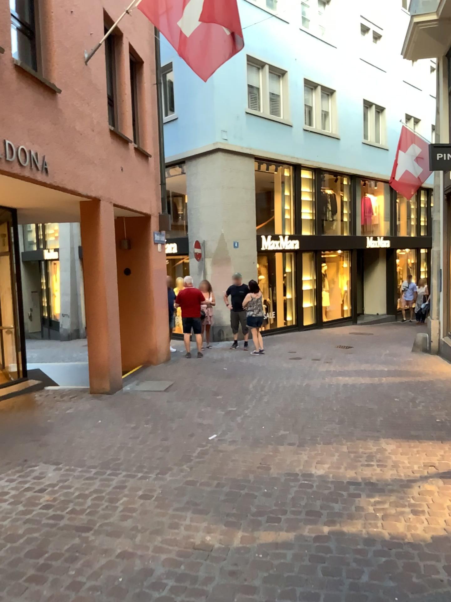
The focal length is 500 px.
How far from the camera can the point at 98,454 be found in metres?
4.08

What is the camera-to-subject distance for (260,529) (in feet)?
9.16

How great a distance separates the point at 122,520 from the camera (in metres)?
2.88

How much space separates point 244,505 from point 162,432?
180 centimetres

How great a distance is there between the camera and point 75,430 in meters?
4.73

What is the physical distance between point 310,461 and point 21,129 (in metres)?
3.87

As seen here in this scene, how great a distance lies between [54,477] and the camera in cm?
352

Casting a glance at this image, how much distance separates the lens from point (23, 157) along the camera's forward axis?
4.66 m

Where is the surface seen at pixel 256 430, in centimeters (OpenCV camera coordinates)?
(30, 131, 484)

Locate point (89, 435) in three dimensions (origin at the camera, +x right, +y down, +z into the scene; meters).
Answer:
(-1.24, 1.29, 4.61)

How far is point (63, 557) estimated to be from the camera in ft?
8.04

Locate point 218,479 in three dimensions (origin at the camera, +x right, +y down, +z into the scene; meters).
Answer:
(-0.04, 1.31, 3.56)

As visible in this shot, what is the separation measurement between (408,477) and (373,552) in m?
1.15

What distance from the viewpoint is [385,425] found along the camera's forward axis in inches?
191

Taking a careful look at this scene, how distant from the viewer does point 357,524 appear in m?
2.82
